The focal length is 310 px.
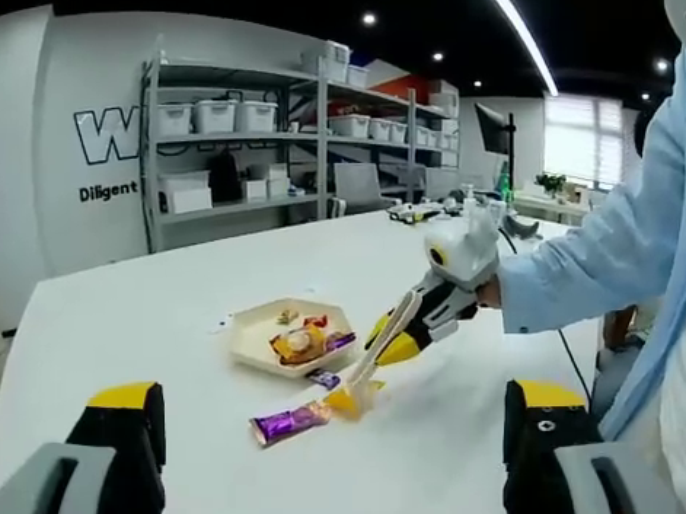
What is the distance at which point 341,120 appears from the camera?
3031mm

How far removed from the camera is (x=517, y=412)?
0.09m

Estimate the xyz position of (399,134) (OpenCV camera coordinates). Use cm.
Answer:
(71.7, -152.5, 360.1)

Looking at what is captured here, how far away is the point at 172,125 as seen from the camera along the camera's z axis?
1.79 metres

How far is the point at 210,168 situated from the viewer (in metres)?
2.50

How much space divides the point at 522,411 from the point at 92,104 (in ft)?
9.48

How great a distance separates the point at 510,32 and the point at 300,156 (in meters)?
3.39

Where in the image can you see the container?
(257,344)

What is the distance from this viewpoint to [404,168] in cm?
438.1

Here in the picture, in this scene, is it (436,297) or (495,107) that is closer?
(436,297)

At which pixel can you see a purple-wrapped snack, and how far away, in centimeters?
(283, 421), 31.7 centimeters

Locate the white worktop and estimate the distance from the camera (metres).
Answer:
[155,325], 0.517 metres

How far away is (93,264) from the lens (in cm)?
193.0

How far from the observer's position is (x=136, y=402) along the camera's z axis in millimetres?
77

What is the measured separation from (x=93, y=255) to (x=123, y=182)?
0.65 m

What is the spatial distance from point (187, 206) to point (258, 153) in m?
1.15

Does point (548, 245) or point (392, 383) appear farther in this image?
point (392, 383)

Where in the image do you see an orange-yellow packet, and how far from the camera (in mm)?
(344, 399), 358 mm

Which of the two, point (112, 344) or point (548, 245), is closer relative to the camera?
point (548, 245)

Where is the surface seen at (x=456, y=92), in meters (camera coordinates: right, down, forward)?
(2.125, -3.029, 4.846)

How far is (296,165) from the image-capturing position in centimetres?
318.4
